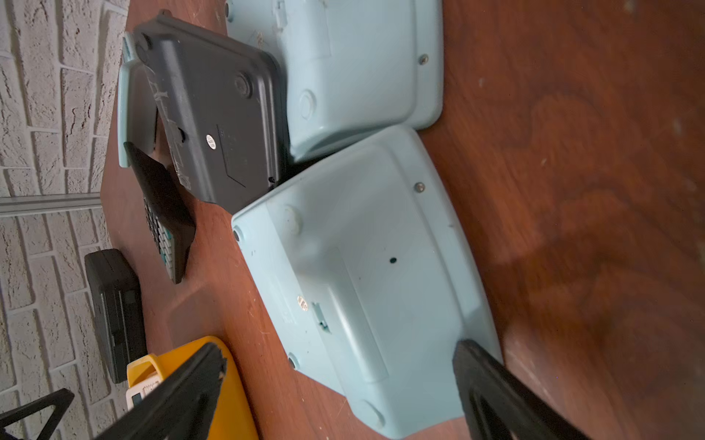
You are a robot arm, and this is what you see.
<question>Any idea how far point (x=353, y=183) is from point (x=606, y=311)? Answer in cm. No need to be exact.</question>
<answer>Around 9 cm.</answer>
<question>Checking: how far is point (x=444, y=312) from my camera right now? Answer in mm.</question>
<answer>Maybe 93 mm.</answer>
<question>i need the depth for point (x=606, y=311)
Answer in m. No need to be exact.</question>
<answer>That's 0.08 m.</answer>
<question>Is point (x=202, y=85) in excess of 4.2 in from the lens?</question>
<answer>yes</answer>
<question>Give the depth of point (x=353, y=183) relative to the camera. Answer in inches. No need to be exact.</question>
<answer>Point (x=353, y=183) sits about 4 in away.</answer>
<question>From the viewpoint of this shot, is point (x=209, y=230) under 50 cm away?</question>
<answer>yes</answer>
